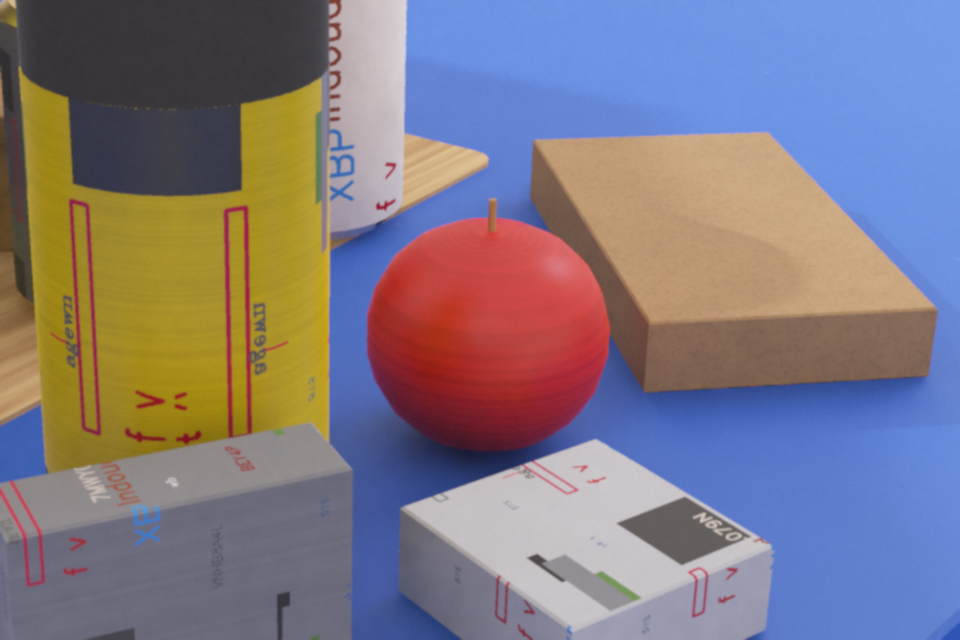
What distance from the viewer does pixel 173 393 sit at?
485 millimetres

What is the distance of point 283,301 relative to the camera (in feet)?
1.602

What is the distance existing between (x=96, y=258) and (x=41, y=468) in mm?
149

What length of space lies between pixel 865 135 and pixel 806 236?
0.204 meters

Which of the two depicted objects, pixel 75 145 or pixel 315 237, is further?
pixel 315 237

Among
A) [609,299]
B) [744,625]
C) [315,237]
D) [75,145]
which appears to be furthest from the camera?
[609,299]

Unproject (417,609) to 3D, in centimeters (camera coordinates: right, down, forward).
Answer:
(-1.7, 7.9, 53.9)

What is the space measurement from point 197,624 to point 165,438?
0.051 metres

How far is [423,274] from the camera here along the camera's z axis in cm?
59.2

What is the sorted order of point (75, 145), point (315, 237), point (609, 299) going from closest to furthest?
point (75, 145) → point (315, 237) → point (609, 299)

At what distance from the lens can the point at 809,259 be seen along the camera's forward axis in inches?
27.78

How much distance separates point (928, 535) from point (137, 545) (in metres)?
0.252

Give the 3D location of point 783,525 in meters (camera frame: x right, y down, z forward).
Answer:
(0.091, 0.061, 0.587)

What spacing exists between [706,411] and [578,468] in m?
0.107

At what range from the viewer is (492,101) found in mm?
939

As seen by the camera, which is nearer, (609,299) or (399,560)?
(399,560)

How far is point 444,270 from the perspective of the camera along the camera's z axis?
1.935 feet

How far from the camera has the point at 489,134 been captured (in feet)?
2.939

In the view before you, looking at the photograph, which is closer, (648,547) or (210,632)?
(210,632)

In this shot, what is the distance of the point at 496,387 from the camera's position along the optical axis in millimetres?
584

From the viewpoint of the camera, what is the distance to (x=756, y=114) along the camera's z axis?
0.935 m

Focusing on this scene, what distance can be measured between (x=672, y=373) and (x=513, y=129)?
0.268 metres

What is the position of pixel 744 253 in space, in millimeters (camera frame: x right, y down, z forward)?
(95, -24, 709)
